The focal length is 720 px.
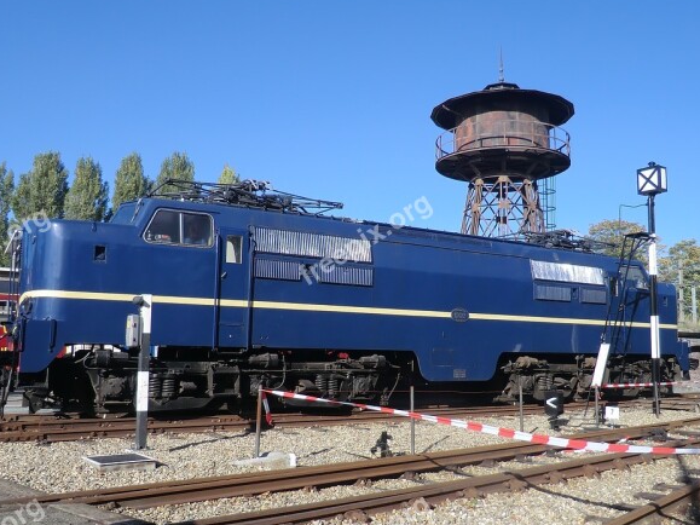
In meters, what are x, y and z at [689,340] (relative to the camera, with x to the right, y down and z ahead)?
(15.22, 3.49, 31.48)

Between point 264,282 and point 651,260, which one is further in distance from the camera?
point 651,260

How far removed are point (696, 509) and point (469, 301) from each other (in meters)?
9.58

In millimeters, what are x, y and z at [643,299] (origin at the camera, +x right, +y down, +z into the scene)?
(8798, 1100, 21167)

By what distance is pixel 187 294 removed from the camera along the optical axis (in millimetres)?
13443

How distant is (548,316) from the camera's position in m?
18.5

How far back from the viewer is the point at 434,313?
53.8ft

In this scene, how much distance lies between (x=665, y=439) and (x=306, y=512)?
27.1 feet

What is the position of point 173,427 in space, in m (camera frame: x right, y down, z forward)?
(-3.12, 2.93, 12.97)

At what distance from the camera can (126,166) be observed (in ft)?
168

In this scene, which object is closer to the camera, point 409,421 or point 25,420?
point 25,420

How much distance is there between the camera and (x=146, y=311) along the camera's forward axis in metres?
11.5

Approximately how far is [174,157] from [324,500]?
48341mm

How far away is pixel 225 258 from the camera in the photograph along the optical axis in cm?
1389

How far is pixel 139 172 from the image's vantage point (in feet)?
168

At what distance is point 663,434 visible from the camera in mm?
12990

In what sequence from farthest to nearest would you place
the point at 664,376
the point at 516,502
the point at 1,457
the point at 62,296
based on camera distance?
the point at 664,376 > the point at 62,296 > the point at 1,457 > the point at 516,502

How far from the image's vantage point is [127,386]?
42.3 ft

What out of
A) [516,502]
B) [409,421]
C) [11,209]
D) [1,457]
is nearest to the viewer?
[516,502]

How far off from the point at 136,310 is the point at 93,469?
4.00 meters

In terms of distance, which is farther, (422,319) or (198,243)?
(422,319)

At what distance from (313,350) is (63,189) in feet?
135

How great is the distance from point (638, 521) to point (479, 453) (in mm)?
4028
